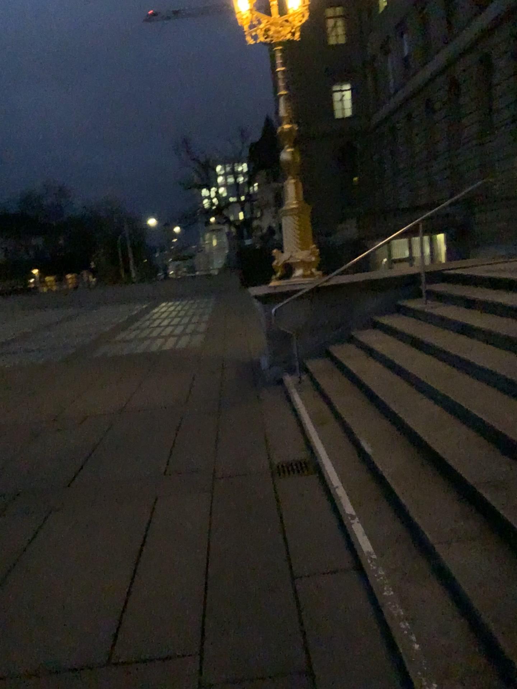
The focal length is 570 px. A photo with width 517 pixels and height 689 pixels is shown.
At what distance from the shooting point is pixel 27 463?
4.72 metres

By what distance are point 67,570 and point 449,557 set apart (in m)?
1.96

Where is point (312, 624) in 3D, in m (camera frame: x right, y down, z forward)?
(0.24, 1.24, 2.47)

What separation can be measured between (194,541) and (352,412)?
189cm

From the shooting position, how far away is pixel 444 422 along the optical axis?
3.59 m

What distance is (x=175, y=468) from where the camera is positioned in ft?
14.3

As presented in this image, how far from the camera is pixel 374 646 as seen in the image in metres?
2.29

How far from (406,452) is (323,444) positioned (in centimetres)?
92

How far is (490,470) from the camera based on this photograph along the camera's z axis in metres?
2.88

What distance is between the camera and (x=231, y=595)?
2740 mm

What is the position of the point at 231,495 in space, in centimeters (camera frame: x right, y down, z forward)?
(-17, 106, 383)

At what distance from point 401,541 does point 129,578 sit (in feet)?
4.56

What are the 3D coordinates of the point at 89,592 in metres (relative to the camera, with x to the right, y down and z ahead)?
(-0.84, 1.27, 2.86)

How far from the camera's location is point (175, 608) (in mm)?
2672

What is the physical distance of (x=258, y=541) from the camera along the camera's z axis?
3215 mm

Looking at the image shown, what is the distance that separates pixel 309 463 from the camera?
4.27 m
